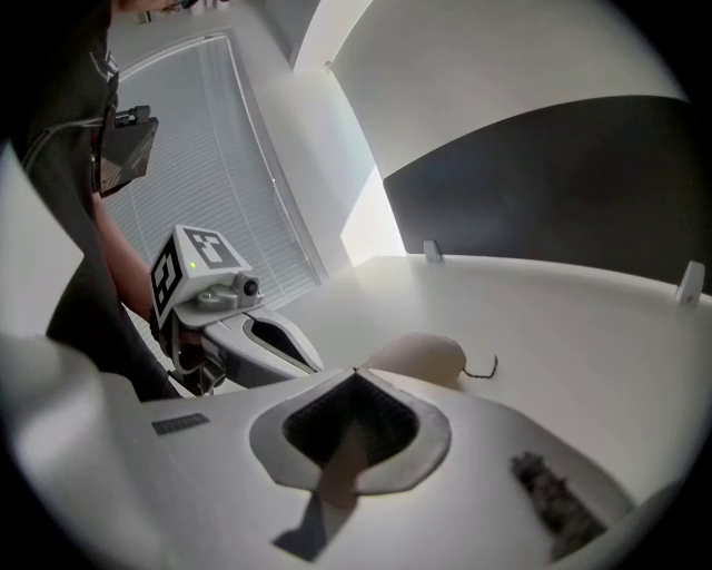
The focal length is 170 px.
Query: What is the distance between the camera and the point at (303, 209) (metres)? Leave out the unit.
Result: 0.606
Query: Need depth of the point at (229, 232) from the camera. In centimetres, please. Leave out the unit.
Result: 53.0
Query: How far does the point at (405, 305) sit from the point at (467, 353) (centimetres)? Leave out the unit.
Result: 15.2
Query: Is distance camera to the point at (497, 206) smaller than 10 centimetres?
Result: no
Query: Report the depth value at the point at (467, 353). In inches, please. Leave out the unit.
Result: 6.5
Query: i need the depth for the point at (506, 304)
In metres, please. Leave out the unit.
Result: 0.193
